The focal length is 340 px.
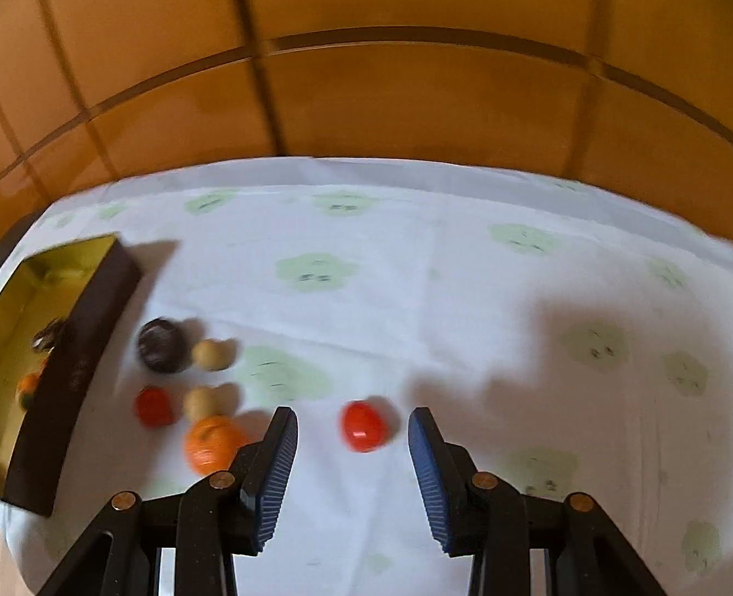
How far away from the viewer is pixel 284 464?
92mm

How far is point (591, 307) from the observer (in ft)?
0.79

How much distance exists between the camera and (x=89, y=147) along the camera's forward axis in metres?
0.45

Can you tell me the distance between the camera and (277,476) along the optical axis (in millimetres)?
83

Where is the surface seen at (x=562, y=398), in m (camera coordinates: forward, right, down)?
(0.196, 0.135, 0.066)

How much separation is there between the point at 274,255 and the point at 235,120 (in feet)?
0.83

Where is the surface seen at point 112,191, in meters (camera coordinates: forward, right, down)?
(0.459, -0.449, -0.203)

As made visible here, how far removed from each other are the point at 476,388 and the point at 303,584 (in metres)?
0.16

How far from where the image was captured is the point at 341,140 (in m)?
0.40

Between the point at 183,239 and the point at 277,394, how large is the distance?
0.22 meters

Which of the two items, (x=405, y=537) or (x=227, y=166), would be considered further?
(x=227, y=166)

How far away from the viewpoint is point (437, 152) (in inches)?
15.24

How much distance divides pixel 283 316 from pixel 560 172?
366 millimetres

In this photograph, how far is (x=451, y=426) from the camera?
193 mm

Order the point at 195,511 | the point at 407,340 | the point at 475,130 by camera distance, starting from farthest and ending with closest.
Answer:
1. the point at 475,130
2. the point at 407,340
3. the point at 195,511

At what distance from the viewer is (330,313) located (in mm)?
253

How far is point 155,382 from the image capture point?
0.724 ft

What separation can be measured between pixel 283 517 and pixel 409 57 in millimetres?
426

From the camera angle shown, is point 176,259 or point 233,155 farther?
point 233,155

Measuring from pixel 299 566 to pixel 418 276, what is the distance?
0.22 metres

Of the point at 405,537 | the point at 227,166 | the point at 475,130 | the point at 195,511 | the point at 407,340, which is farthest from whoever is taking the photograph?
the point at 227,166

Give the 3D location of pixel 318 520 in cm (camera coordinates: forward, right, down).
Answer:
(16.1, -2.6, 12.6)
